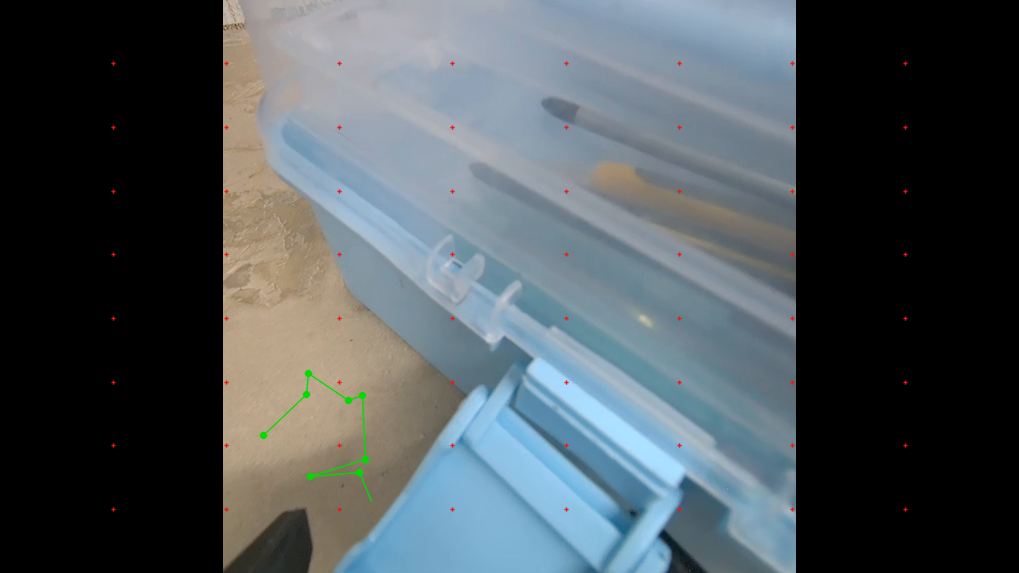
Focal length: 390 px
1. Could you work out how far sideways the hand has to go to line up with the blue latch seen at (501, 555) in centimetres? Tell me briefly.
0.8 cm right.
